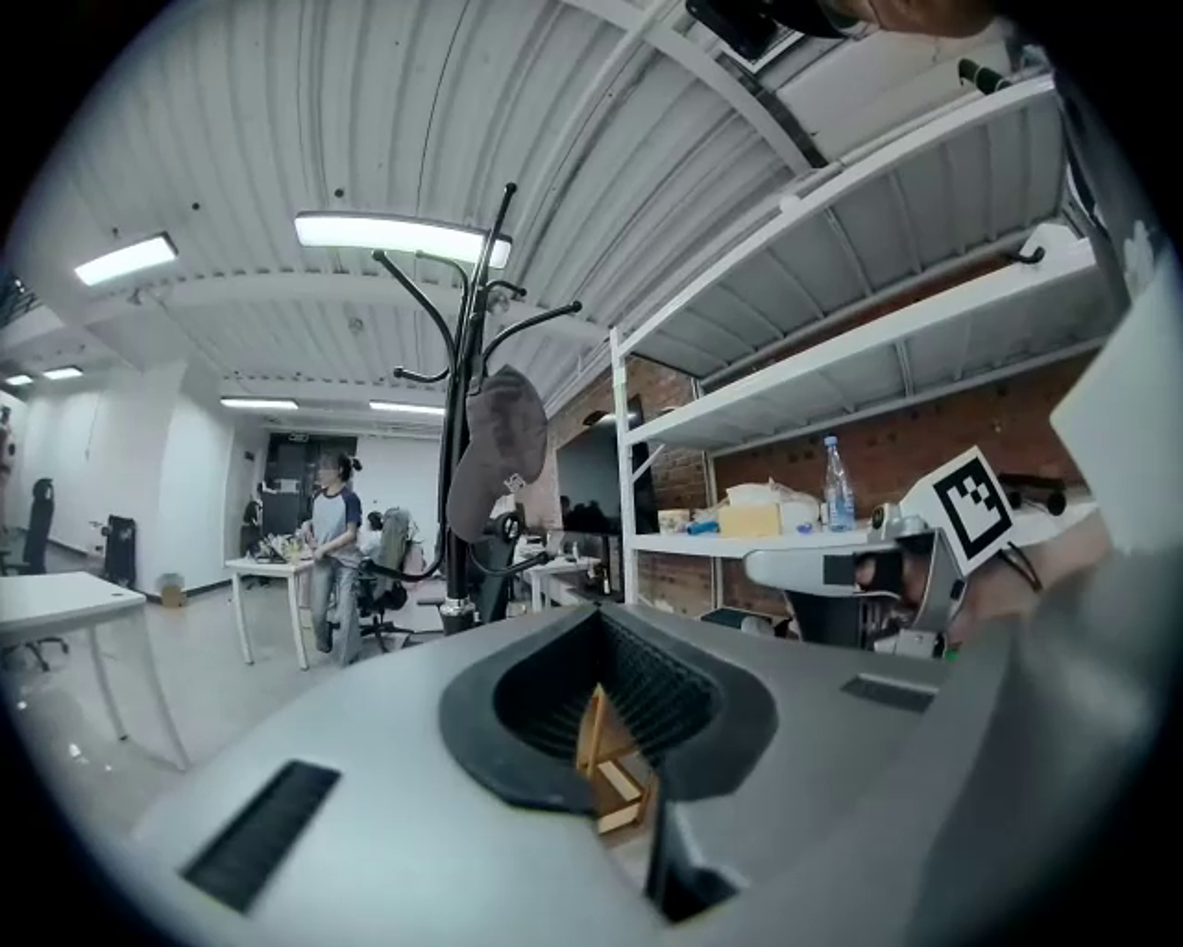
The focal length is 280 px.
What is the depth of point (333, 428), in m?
3.745
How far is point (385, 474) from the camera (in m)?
4.245
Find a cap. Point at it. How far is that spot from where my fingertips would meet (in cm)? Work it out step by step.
Where the fingertips would meet: pixel (612, 598), depth ≈ 11.0 cm
Cap: pixel (496, 437), depth ≈ 37.7 cm
Ahead = object depth - fingertip depth = 37.7 - 11.0 = 26.7 cm
Right of the fingertips ≈ -14.3 cm
Down from the fingertips ≈ -9.9 cm
Total distance = sqrt(ahead^2 + right^2 + down^2) = sqrt(26.7^2 + (-14.3)^2 + (-9.9)^2) = 31.9 cm
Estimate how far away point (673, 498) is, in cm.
181.4
